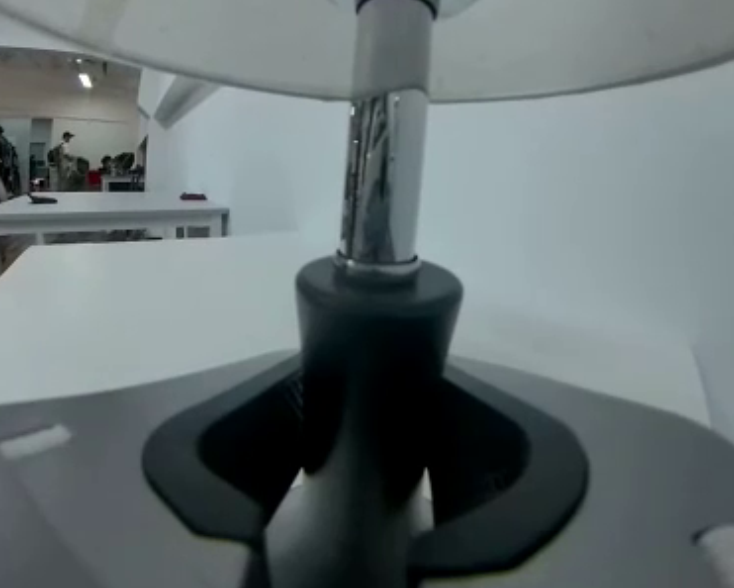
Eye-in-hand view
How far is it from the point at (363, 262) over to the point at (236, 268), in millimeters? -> Roughly 420 mm.
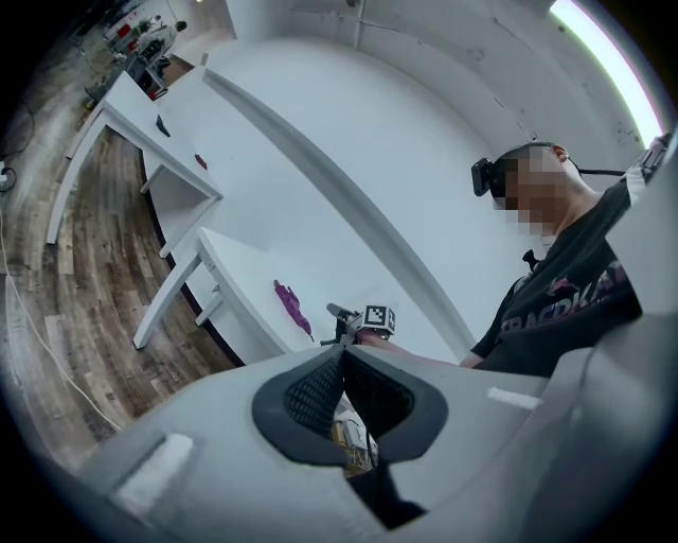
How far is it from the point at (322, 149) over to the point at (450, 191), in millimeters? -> Roughly 971 mm.
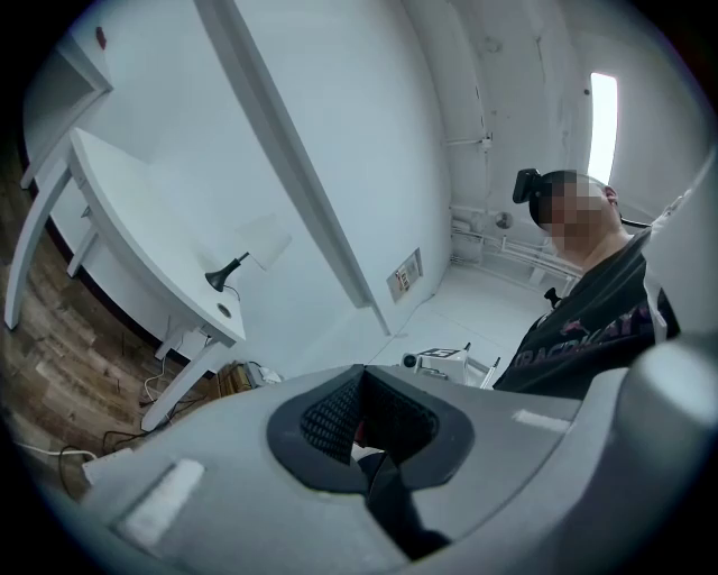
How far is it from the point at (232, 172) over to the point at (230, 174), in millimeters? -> Roughly 17 mm.
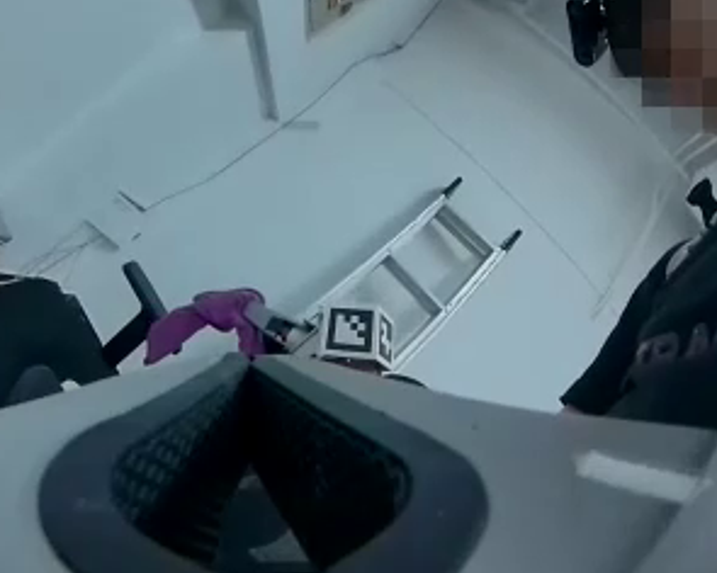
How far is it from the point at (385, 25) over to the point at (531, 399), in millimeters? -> Roughly 1935 mm.
